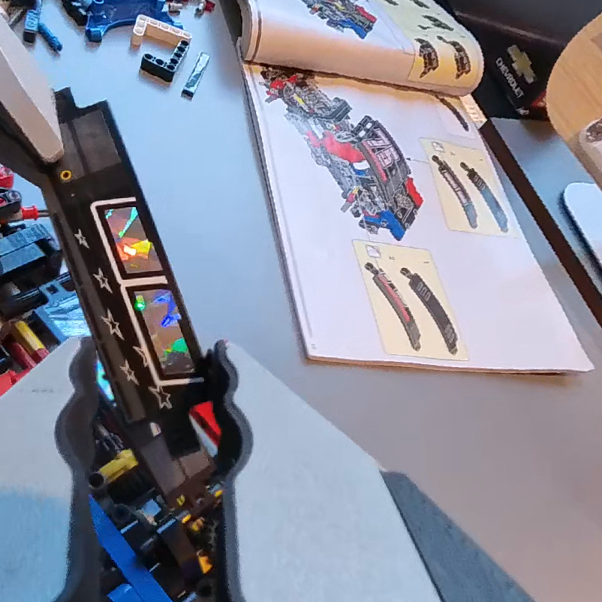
From the surface at (133, 493) to the long black stickered panel near (130, 279) it is 9 cm.
Seen from the camera, the long black stickered panel near (130, 279) lies at a depth of 14 cm.
Seen from the camera, the surface at (260, 314) lies at a depth of 34 cm.
Comparing the surface at (102, 305) with the surface at (270, 290), the object at greater depth is the surface at (270, 290).
The surface at (382, 392) appears at a camera distance of 35 cm.
The straight-line distance between the surface at (102, 305) and the surface at (270, 290) is 22 cm.
